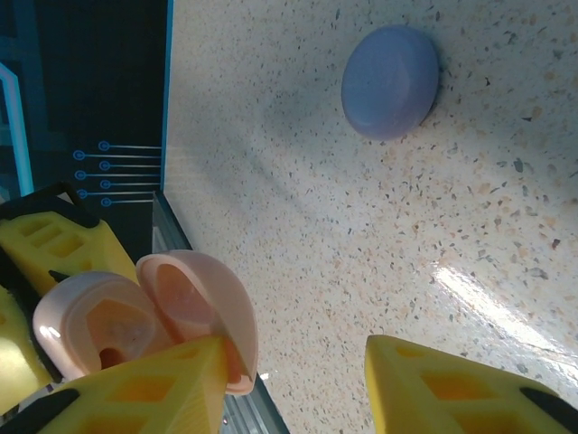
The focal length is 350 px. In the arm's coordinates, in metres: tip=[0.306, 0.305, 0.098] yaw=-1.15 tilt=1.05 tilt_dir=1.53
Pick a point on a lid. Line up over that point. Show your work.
Lid: at (212, 316)
Spot straight below the gripper: (295, 352)
Offset right in the picture ~ -0.009 m
Offset up in the picture ~ 0.011 m
Picture right, in the arm's axes = (cos(yaw), sin(yaw)) = (cos(-1.15), sin(-1.15)) = (0.408, -0.913)
Picture up, in the arm's axes = (-sin(yaw), cos(yaw)) = (0.913, 0.408)
Move = offset right * picture right + offset up * picture up = -0.009 * (0.408, -0.913) + 0.011 * (0.913, 0.408) = (0.006, 0.013) m
Target = tip + move = (0.306, 0.305) + (0.006, 0.013) = (0.312, 0.318) m
Length of the move = sqrt(0.006**2 + 0.013**2) = 0.014 m
Lined up to begin with (within 0.02 m)? 0.014 < 0.02, so yes
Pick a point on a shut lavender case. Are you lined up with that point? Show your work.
Shut lavender case: at (390, 81)
Spot straight below the gripper: (295, 352)
Offset right in the picture ~ -0.028 m, after correcting for the viewing angle (in raw pixels, the point is right of the landing spot)
Offset up in the picture ~ 0.089 m
Picture right, in the arm's axes = (cos(yaw), sin(yaw)) = (cos(-1.15), sin(-1.15)) = (0.408, -0.913)
Picture up, in the arm's axes = (-sin(yaw), cos(yaw)) = (0.913, 0.408)
Move = offset right * picture right + offset up * picture up = -0.028 * (0.408, -0.913) + 0.089 * (0.913, 0.408) = (0.070, 0.062) m
Target = tip + move = (0.306, 0.305) + (0.070, 0.062) = (0.376, 0.367) m
Length of the move = sqrt(0.070**2 + 0.062**2) = 0.094 m
Lined up (within 0.02 m)? 0.094 >= 0.02, so no
